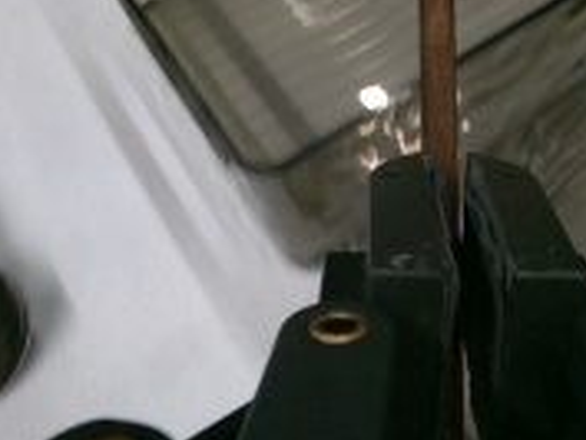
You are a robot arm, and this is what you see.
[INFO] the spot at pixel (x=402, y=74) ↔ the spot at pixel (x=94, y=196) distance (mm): 129
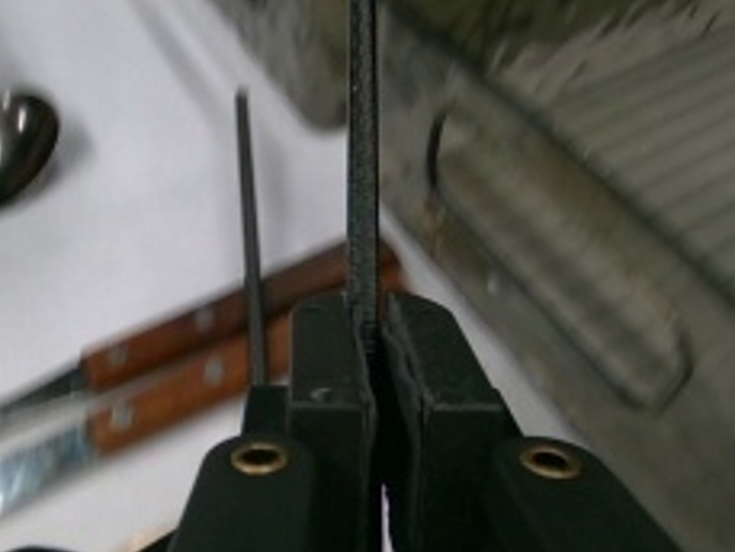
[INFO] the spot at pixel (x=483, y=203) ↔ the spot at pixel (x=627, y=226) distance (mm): 46
